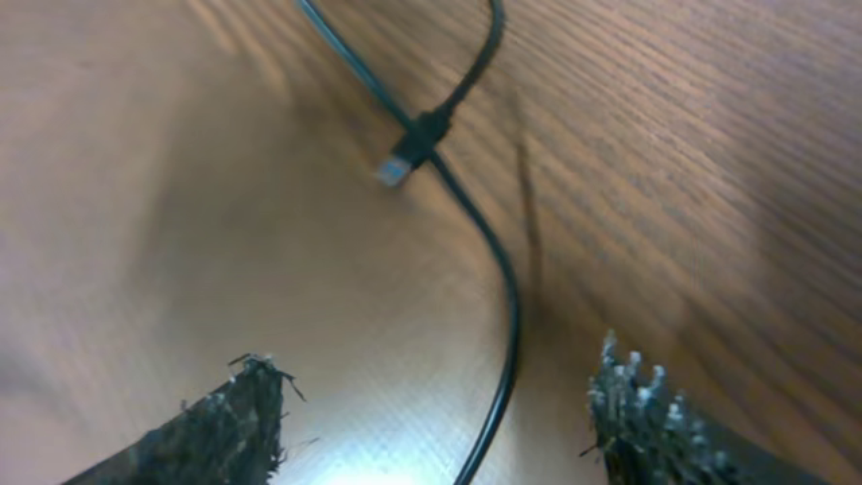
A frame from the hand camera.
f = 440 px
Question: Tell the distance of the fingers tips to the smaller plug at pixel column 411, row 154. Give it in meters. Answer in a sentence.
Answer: Distance from the claw tips to the smaller plug at pixel column 411, row 154 is estimated at 0.139 m.

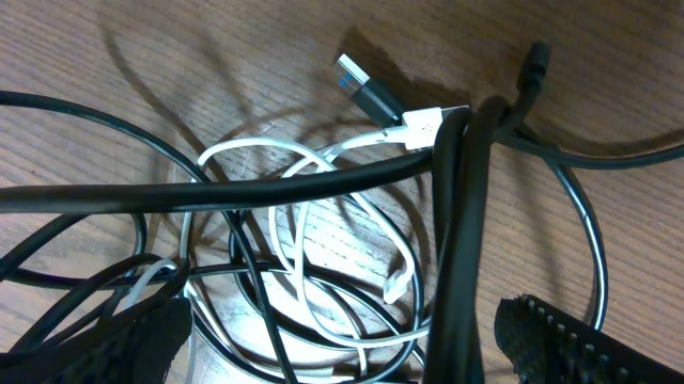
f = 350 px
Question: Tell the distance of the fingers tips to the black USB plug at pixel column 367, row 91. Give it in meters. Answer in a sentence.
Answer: Distance from the claw tips to the black USB plug at pixel column 367, row 91 is estimated at 0.077 m.

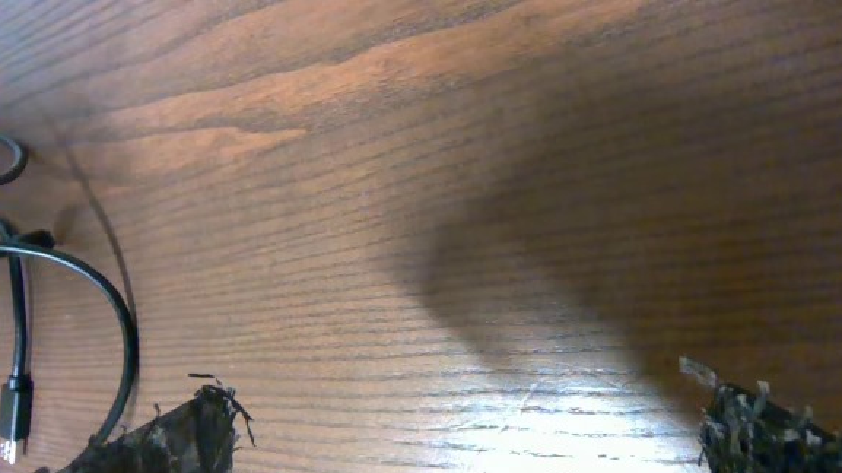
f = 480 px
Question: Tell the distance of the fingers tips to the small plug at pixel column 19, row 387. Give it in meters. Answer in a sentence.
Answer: Distance from the claw tips to the small plug at pixel column 19, row 387 is estimated at 0.266 m.

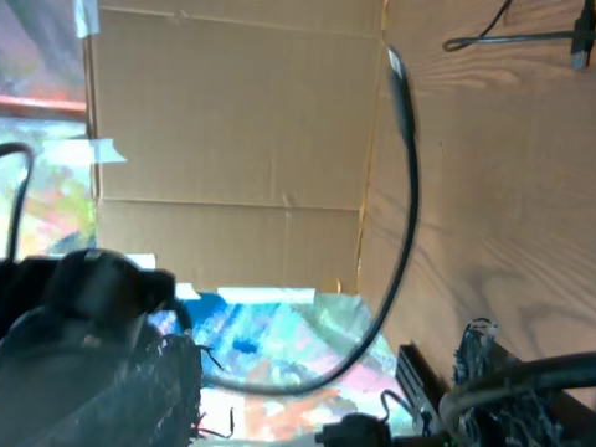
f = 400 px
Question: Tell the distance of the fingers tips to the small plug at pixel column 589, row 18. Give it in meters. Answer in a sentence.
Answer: Distance from the claw tips to the small plug at pixel column 589, row 18 is estimated at 0.357 m.

